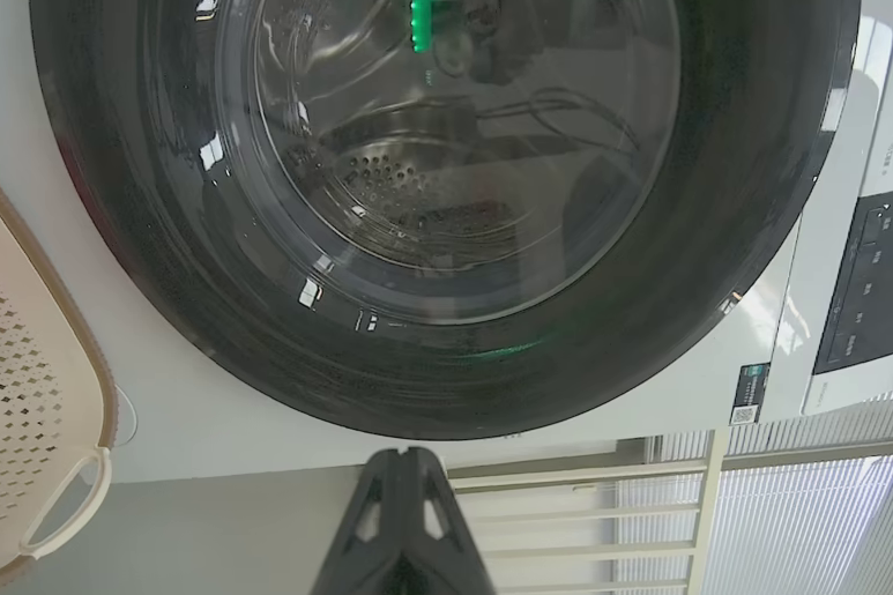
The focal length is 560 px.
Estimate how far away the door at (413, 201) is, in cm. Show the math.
Actual span ≈ 45.6 cm
Endpoints: (84, 201), (805, 201)
Apparent span = 805 - 84 = 721 px
Depth = focal length × actual span / apparent span = 560 × 45.6 / 721 = 35.4 cm
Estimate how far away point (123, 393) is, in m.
0.504
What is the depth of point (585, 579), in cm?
189.5
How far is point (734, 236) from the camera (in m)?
0.349
